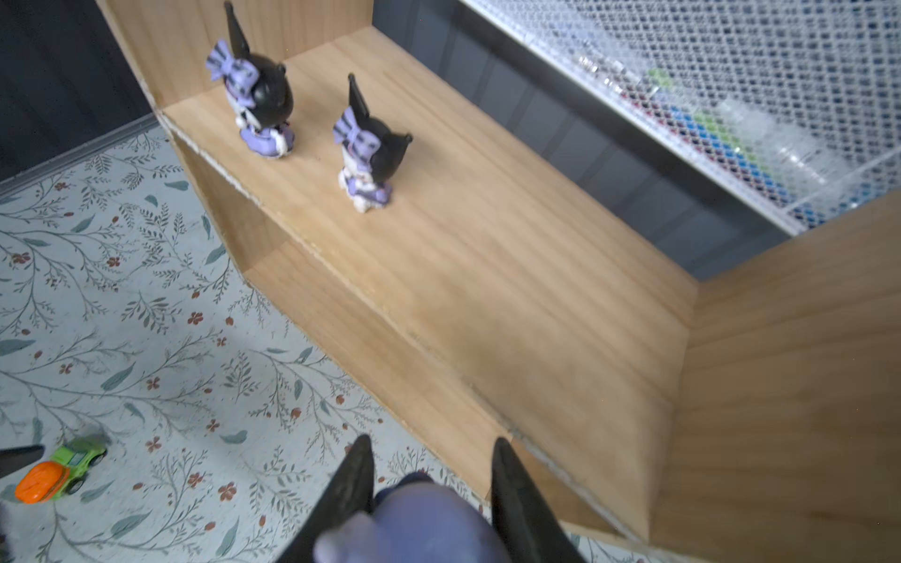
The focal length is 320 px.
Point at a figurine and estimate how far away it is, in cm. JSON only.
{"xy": [373, 149], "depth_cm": 16.7}
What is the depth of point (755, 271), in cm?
22.4
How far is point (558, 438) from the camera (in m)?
0.18
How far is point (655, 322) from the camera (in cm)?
23.4
